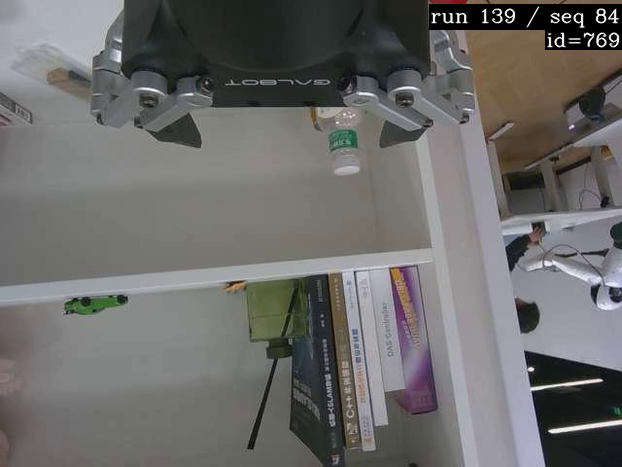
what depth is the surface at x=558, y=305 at Roughly 4.182m.
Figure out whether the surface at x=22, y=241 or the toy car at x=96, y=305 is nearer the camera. The toy car at x=96, y=305 is closer.
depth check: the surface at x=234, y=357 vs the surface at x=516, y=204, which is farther The surface at x=516, y=204 is further.
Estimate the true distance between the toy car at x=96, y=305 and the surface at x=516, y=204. They're about 4.470m apart.
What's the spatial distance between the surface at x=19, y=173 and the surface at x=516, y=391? Approximately 1.013m.
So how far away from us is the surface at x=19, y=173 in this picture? The camera is 0.702m from the surface at x=19, y=173.
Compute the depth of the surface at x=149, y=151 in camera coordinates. Looks like 0.732m.
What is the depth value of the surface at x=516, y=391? Around 0.717m.
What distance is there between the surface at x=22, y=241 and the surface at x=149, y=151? Straight line: 0.274m.
